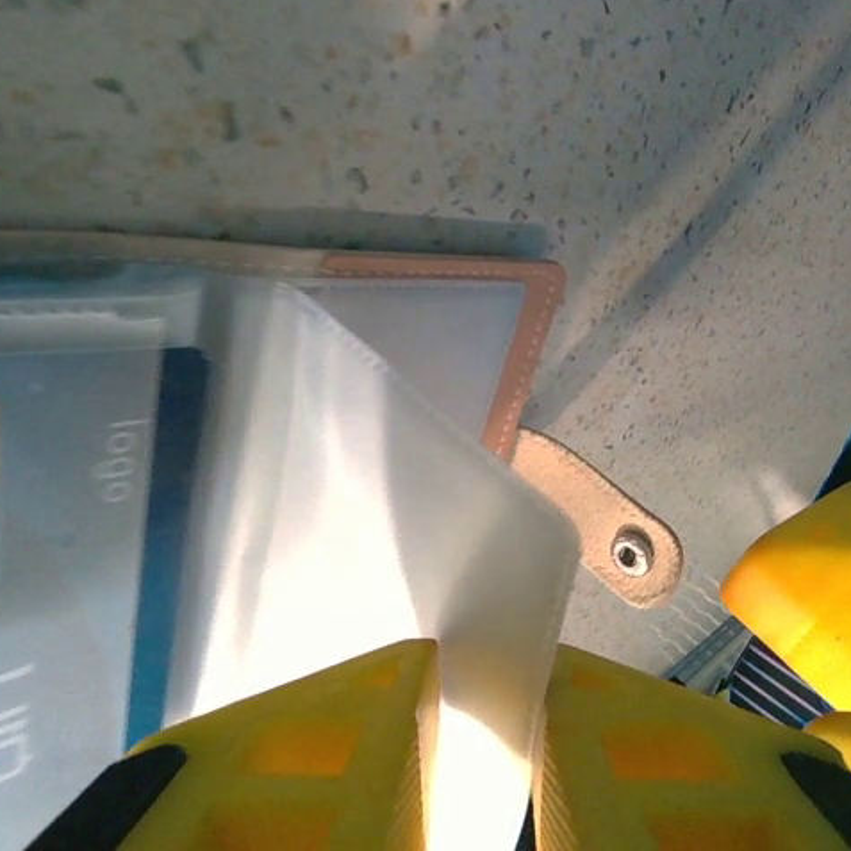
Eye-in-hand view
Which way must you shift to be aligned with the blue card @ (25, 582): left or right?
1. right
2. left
2
